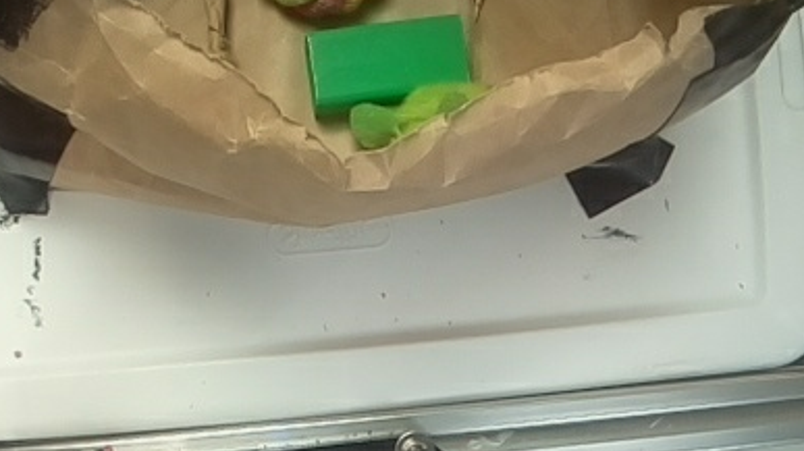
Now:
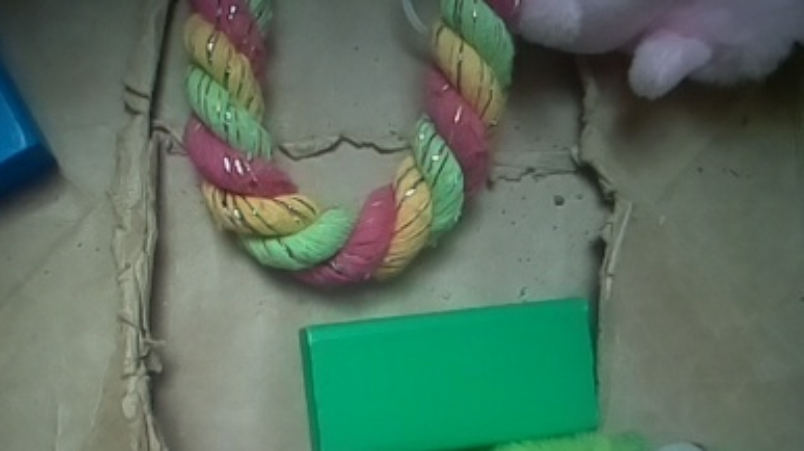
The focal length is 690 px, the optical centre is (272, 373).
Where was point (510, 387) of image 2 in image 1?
[418, 61]
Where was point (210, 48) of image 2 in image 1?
out of view
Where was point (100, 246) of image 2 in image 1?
[195, 1]
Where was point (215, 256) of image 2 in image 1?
[257, 7]
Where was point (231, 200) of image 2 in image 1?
out of view
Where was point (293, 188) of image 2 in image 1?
out of view
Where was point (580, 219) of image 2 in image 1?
out of view
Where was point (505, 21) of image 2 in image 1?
out of view
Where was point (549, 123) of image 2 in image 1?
out of view
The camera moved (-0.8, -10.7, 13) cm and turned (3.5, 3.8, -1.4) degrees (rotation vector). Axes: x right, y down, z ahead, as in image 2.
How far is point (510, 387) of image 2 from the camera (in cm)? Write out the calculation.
Same point in image 1: (418, 61)
Lens distortion: small
With the camera's turn undone = (418, 61) rotated by (-3.5, -3.8, 1.4) degrees = (375, 117)
Disparity in y = 117 - 387 = -270 px
Pixels from centre = 117 - 373 = -256 px
Depth = (focal length * move down - pixels from centre * move ahead) / disparity = (690 * (-10.7) - (-256) * 13) / (-270) = (-7383 - (-3328)) / (-270) = -4055 / (-270) = 15.0 cm
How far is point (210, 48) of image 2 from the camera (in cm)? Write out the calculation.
Same point in image 1: out of view, so can't triangulate
Estimated depth ~ 14.1 cm
